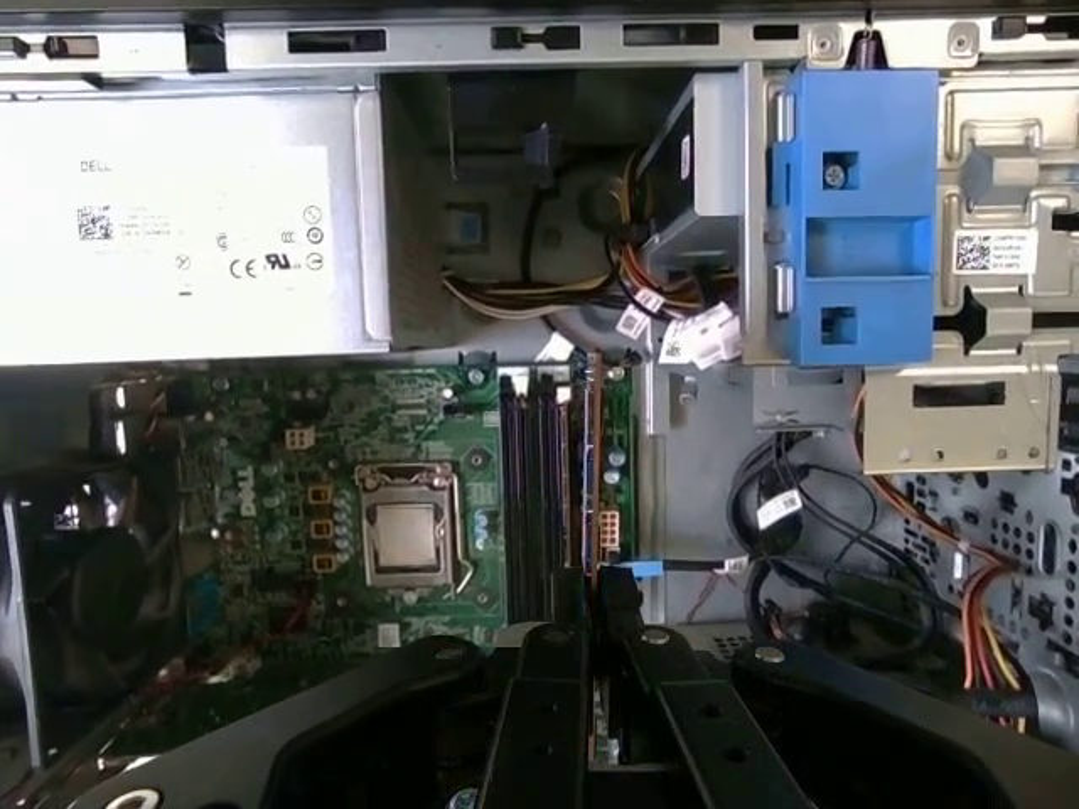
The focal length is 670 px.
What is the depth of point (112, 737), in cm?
29.9
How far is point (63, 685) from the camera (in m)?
0.223
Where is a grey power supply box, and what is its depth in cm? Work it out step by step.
Pixel: (186, 223)
Edges: (217, 90), (226, 356)
Apparent span = √((226 − 217)² + (356 − 90)²) = 266 px
Physical span ≈ 7.7 cm
Distance from the camera = focal length × physical span ÷ apparent span = 670 × 7.7 ÷ 266 = 19.4 cm
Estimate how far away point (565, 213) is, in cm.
34.5
